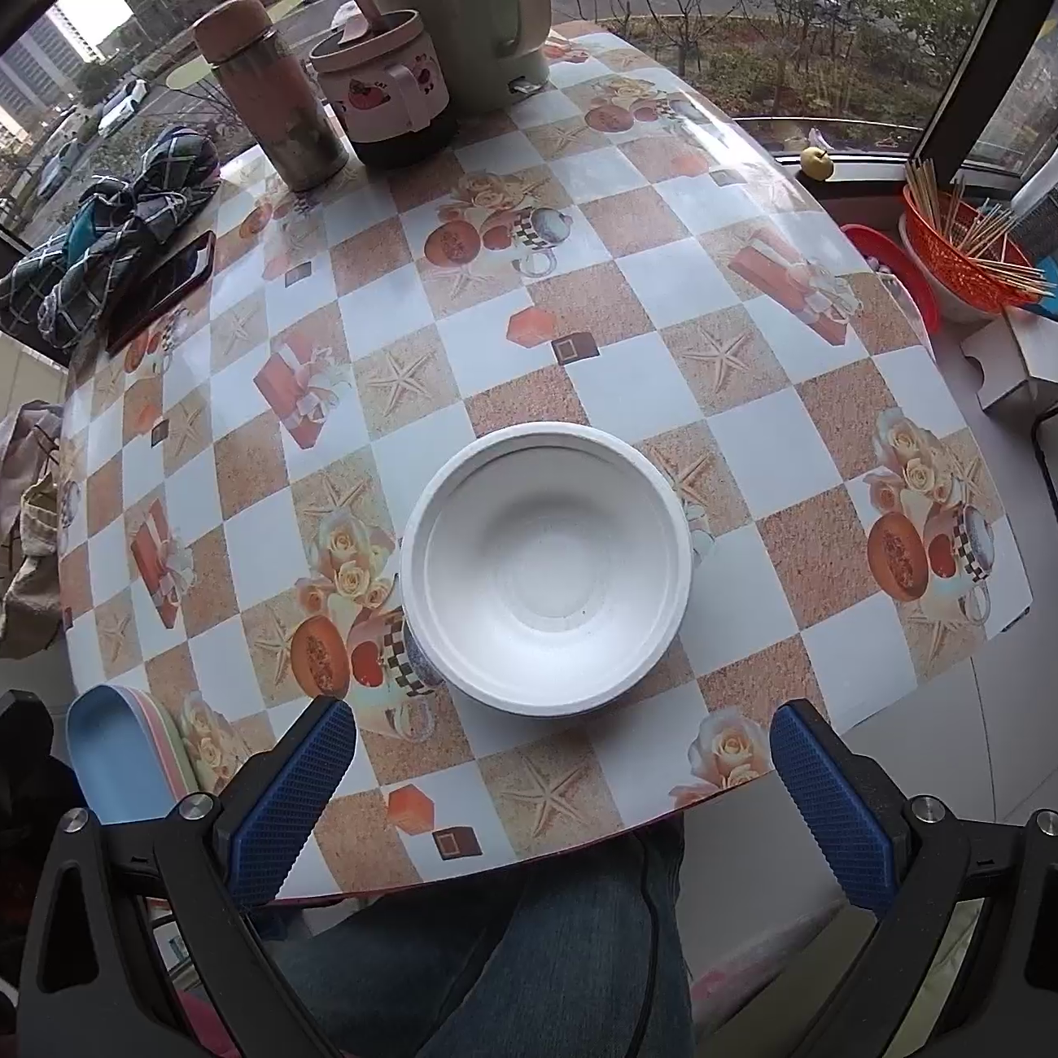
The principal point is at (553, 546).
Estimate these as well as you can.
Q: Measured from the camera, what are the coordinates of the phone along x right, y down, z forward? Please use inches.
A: (-14.9, -10.9, 13.0)
